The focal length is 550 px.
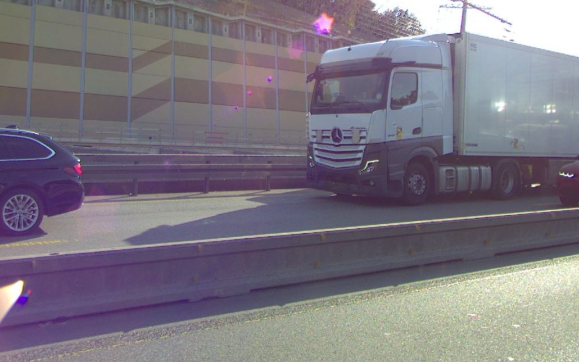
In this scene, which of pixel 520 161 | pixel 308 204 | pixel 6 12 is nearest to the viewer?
pixel 308 204

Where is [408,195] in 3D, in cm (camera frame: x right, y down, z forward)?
(265, 30, 1334)

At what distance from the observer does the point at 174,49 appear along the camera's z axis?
5644 cm

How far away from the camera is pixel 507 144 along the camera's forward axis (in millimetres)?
15818

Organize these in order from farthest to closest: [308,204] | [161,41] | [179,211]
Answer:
[161,41] > [308,204] > [179,211]

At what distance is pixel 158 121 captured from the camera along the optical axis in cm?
5457

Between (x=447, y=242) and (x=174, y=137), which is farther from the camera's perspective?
(x=174, y=137)

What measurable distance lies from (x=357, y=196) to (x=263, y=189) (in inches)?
91.3

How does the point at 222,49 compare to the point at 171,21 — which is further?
the point at 222,49

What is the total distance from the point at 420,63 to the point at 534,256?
6.43 metres

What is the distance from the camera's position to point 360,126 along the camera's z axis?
41.6ft

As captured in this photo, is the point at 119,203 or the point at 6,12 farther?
the point at 6,12

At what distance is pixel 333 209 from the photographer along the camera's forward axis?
1132 cm

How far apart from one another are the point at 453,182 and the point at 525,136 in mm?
3344

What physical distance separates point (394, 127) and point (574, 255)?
17.7 feet

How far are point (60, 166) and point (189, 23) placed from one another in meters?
53.6

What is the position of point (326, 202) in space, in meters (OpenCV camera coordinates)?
(0.76, 0.44, 12.31)

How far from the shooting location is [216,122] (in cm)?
6009

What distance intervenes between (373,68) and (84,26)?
139 feet

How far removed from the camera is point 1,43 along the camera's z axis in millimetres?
44077

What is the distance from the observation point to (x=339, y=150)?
517 inches

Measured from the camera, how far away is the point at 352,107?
12.6m

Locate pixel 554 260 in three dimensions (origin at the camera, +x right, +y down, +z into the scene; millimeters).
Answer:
(3237, 924, 7648)
